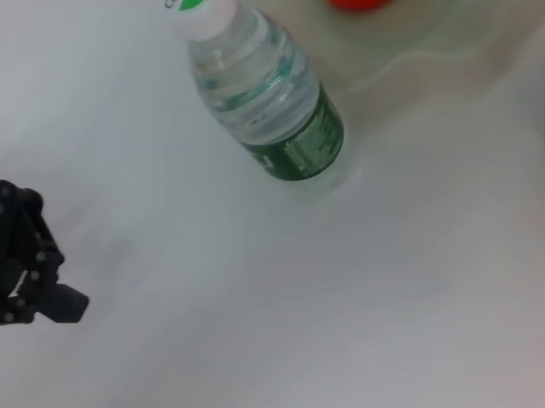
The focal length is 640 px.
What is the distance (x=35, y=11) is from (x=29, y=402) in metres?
0.34

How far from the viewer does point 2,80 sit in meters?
0.57

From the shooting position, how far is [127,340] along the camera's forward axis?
1.422 ft

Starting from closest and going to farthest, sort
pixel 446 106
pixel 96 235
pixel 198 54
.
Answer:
pixel 198 54 → pixel 446 106 → pixel 96 235

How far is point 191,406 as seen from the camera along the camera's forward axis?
1.318ft

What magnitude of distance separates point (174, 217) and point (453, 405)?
8.69 inches

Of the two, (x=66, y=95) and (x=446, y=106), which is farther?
(x=66, y=95)

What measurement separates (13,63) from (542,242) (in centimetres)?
45.8

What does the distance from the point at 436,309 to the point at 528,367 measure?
5.5cm

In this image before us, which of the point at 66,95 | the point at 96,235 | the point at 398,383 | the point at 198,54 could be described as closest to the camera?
the point at 198,54

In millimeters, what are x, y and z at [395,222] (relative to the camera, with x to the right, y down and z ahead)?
(75, 11, 394)

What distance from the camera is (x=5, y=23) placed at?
592 mm

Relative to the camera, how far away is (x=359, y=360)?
1.227ft

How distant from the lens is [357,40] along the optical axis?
0.45 metres

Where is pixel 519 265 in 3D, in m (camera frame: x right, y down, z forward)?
(0.137, 0.034, 0.361)

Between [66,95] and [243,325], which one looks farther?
[66,95]

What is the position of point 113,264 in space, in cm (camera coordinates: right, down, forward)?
(-11.3, 4.3, 45.8)

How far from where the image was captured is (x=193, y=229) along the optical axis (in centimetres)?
44.5

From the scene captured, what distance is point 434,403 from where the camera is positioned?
1.156 ft

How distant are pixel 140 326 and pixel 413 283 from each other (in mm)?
184

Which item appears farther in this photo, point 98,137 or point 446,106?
point 98,137

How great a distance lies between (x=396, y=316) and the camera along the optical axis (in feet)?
1.23

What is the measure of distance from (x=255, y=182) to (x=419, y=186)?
0.11 metres
